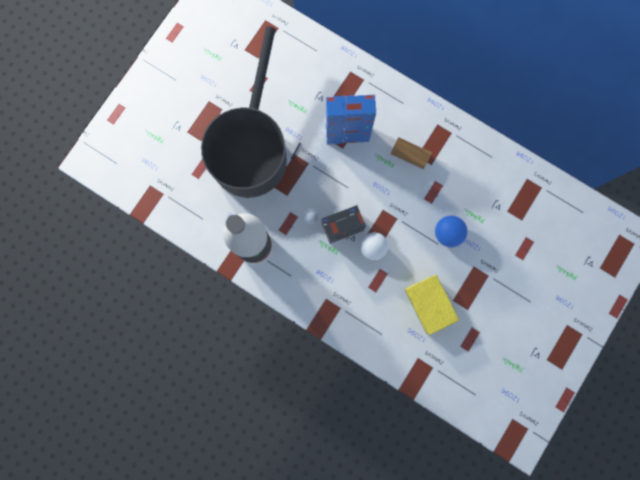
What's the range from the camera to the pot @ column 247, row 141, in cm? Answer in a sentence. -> The estimated depth of the pot @ column 247, row 141 from the camera is 126.9 centimeters.
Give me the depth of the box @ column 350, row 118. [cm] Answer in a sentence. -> The distance between the lens and the box @ column 350, row 118 is 111.6 centimeters.
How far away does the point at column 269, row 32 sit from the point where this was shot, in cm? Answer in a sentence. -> The distance between the camera and the point at column 269, row 32 comes out to 117.7 centimeters.
